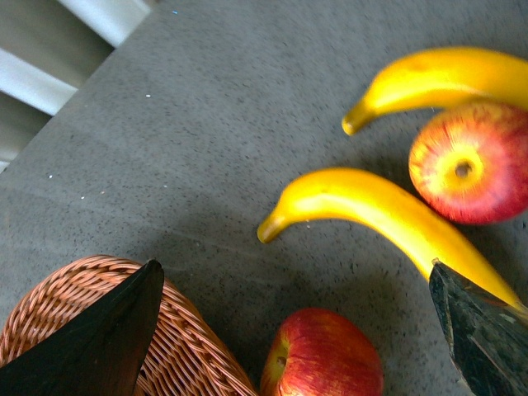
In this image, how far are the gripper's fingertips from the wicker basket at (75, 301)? 26.1 centimeters
